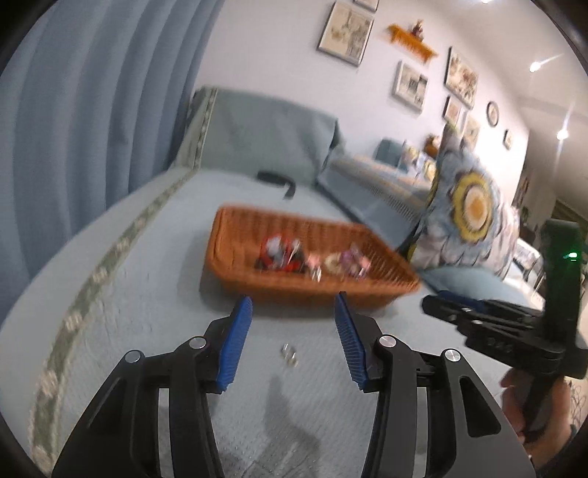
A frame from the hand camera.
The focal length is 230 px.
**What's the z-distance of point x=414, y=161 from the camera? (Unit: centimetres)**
118.7 cm.

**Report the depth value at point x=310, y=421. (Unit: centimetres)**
14.8 cm.

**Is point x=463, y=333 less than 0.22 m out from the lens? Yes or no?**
Yes.

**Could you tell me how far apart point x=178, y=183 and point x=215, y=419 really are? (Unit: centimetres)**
71.6 cm.

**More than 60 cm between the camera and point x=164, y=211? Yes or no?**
No.

